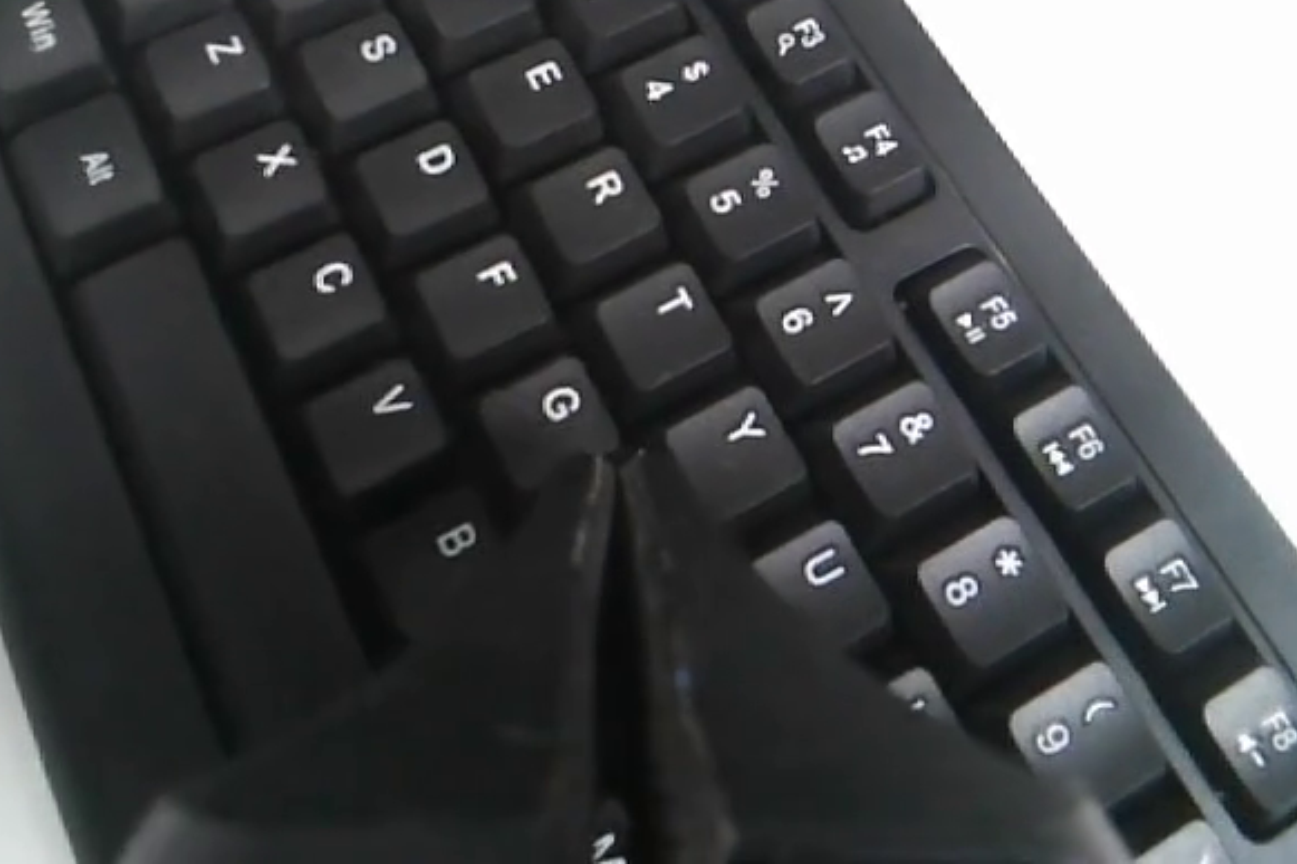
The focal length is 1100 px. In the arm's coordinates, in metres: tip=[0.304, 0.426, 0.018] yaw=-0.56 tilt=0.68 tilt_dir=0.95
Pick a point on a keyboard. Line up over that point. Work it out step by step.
Keyboard: at (376, 155)
Going straight down, the gripper lands at: (607, 599)
Gap right in the picture ≈ -0.031 m
Gap up in the picture ≈ 0.057 m
Picture right, in the arm's axes = (cos(yaw), sin(yaw)) = (cos(-0.56), sin(-0.56)) = (0.847, -0.531)
Picture up, in the arm's axes = (-sin(yaw), cos(yaw)) = (0.531, 0.847)
Move = gap right * picture right + gap up * picture up = -0.031 * (0.847, -0.531) + 0.057 * (0.531, 0.847) = (0.004, 0.065) m
New position = tip + move = (0.304, 0.426) + (0.004, 0.065) = (0.308, 0.491) m
Distance to move = sqrt(0.004^2 + 0.065^2) = 0.065 m
Already lined up (within 0.02 m)? 0.065 >= 0.02, so no
